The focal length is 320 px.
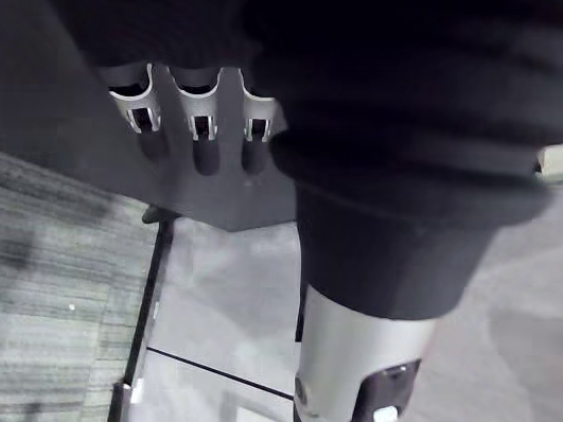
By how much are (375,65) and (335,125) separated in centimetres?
1.2

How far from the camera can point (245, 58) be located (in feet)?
0.26

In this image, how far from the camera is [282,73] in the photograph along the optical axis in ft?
0.21

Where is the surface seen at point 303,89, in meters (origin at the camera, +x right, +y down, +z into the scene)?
(0.004, -0.024, 0.064)

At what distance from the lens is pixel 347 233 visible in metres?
0.07

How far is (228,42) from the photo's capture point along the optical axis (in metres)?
0.07

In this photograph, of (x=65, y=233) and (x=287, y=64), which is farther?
(x=65, y=233)

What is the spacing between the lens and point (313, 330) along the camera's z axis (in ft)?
0.36

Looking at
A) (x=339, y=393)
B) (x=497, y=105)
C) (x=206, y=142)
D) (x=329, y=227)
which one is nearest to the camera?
(x=497, y=105)

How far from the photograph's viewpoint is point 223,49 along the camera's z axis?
0.262 feet

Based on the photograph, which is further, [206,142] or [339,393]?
[206,142]

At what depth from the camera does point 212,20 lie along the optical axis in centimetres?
6.9

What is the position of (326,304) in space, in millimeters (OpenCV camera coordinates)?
(13, 28, 96)

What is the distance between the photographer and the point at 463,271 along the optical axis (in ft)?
0.30

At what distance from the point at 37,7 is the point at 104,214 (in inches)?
20.97

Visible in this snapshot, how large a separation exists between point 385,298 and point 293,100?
0.06 m

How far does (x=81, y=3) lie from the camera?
6.0 centimetres

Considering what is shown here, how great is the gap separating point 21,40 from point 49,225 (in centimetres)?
46.3

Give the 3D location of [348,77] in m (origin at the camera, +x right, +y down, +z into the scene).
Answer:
(0.012, -0.023, 0.057)

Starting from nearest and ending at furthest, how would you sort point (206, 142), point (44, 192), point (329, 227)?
point (329, 227) < point (206, 142) < point (44, 192)

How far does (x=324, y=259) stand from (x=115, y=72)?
0.09 m
